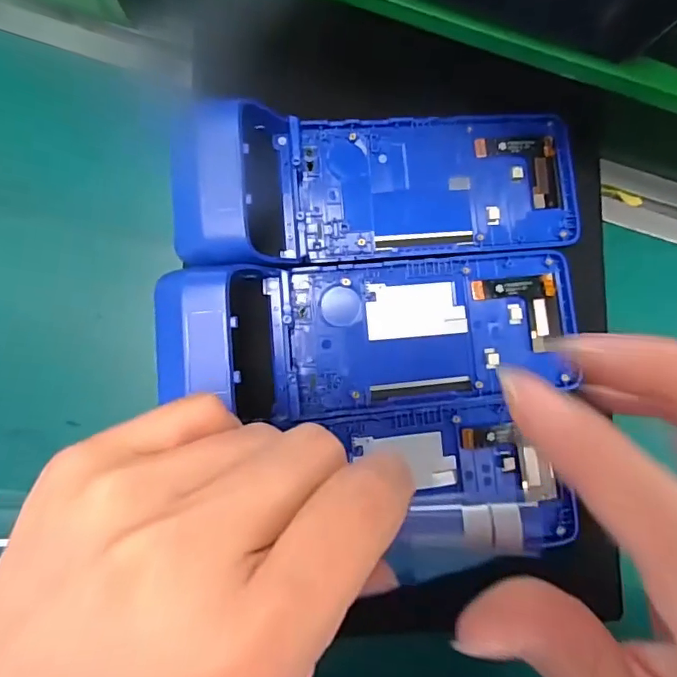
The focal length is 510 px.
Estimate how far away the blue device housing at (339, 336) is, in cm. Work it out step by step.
Endpoints: (156, 347), (575, 326)
True span ≈ 22.9 cm
Span in pixels = √((575 − 156)² + (347 − 326)²) = 420 px
Depth = focal length × true span ÷ span in pixels = 510 × 22.9 ÷ 420 = 27.8 cm
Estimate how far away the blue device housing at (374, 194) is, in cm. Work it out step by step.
Endpoints: (173, 186), (576, 186)
True span ≈ 22.8 cm
Span in pixels = 576 − 173 = 403 px
Depth = focal length × true span ÷ span in pixels = 510 × 22.8 ÷ 403 = 28.9 cm
